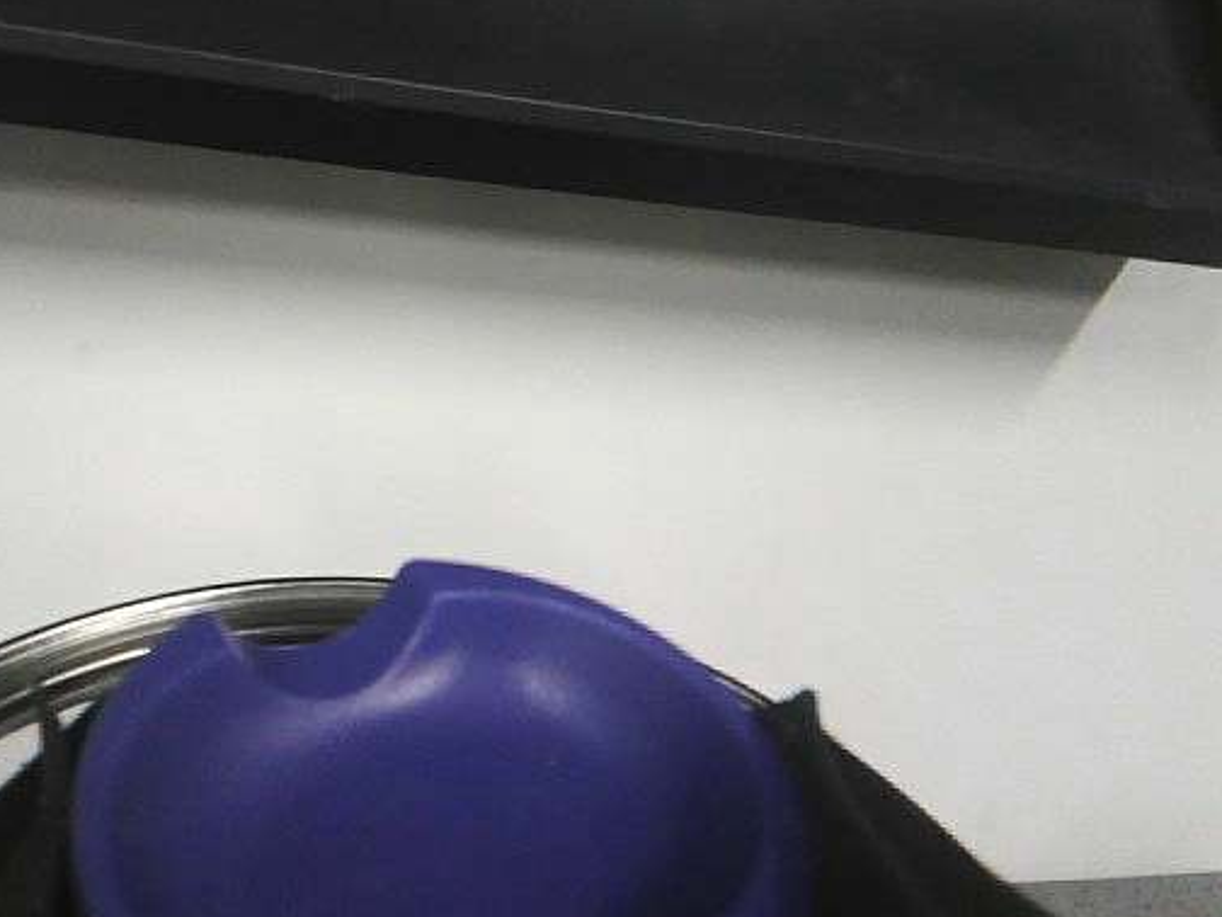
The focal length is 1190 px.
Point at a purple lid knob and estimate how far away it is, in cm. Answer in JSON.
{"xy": [478, 830], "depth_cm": 10.0}
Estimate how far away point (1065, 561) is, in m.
0.49
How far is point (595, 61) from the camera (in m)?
0.32
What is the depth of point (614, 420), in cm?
42.2
